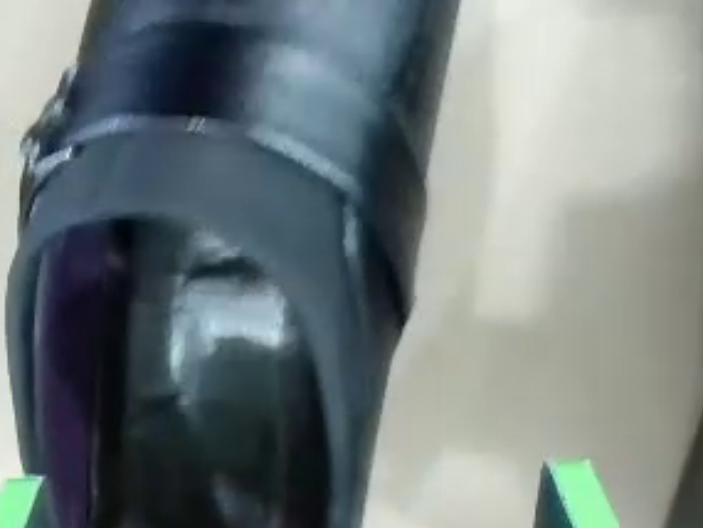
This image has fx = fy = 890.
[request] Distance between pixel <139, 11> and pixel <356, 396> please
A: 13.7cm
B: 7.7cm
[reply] B: 7.7cm
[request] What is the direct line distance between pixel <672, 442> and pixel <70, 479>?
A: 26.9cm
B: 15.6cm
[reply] B: 15.6cm
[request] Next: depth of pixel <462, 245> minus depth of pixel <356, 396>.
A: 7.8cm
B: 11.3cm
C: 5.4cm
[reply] A: 7.8cm
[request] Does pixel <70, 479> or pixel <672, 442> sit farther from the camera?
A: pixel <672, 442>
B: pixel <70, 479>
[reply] A: pixel <672, 442>
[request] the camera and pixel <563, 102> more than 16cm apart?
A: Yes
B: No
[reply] A: Yes
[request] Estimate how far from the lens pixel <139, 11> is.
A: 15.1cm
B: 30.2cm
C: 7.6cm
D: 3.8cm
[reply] A: 15.1cm
